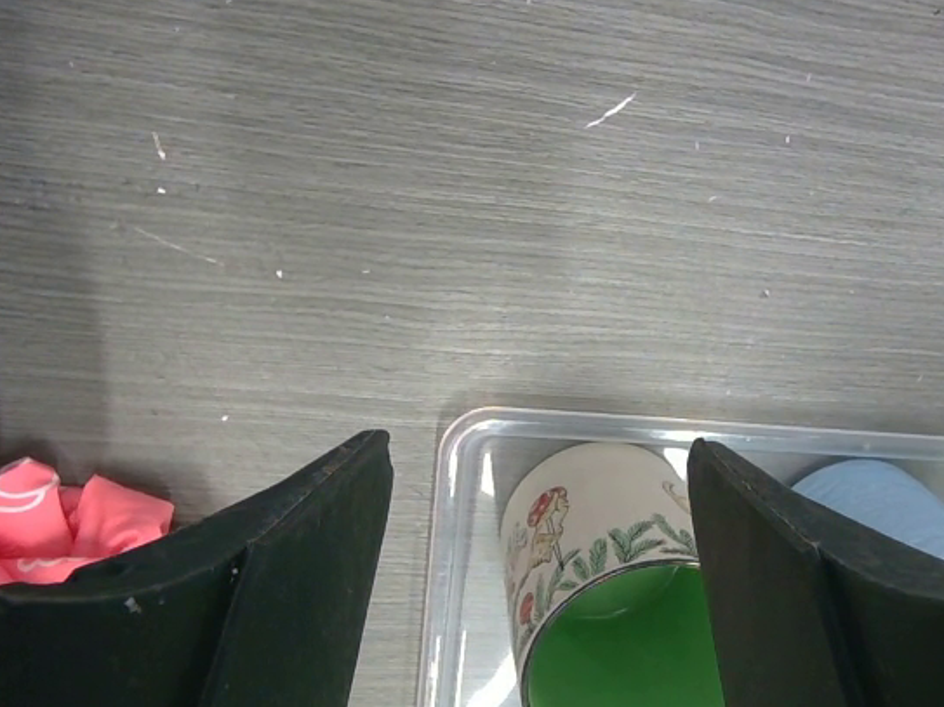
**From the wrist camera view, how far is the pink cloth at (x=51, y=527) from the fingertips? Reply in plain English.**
That's about 25.8 cm.

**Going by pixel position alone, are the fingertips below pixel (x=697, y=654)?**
No.

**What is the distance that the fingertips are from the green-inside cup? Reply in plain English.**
roughly 19.8 cm

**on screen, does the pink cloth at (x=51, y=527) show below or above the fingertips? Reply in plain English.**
In the shot, the pink cloth at (x=51, y=527) is below the fingertips.

